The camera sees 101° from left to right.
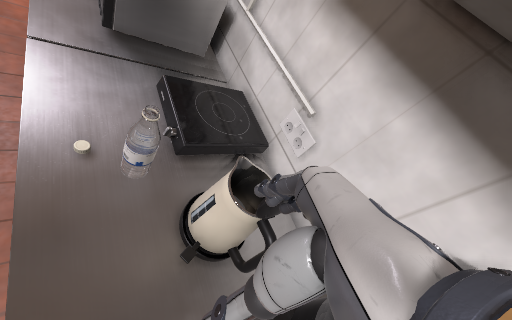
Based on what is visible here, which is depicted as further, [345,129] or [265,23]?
[265,23]

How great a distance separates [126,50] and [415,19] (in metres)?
0.862

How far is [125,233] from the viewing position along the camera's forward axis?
0.451 m

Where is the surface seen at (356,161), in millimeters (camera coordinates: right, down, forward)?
(267, 4, 565)

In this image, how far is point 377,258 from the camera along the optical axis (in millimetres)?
68

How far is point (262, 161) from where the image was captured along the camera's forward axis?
82.0cm

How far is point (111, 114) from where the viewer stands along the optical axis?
0.587m

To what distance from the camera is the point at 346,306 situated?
6.7cm

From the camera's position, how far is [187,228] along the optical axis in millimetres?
503

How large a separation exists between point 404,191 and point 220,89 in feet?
2.218

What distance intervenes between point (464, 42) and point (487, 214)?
32.3 cm

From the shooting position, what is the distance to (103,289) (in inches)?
15.17

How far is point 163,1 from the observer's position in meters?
0.743

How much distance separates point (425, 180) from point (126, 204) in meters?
0.659

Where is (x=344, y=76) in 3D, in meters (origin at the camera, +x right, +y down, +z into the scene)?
(0.241, -0.228, 0.581)

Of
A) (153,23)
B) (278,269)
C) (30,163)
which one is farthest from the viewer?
(153,23)

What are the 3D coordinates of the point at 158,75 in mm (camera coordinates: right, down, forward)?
(-355, -307, 775)

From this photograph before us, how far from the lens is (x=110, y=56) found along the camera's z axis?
2.332 ft

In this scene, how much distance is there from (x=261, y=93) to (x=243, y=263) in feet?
2.021

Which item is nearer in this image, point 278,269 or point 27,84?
point 278,269

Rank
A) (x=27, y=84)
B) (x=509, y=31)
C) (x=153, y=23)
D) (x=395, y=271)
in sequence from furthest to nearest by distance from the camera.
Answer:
(x=153, y=23) > (x=27, y=84) > (x=509, y=31) > (x=395, y=271)

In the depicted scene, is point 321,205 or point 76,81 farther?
point 76,81

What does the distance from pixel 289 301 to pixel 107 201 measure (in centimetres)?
50.4
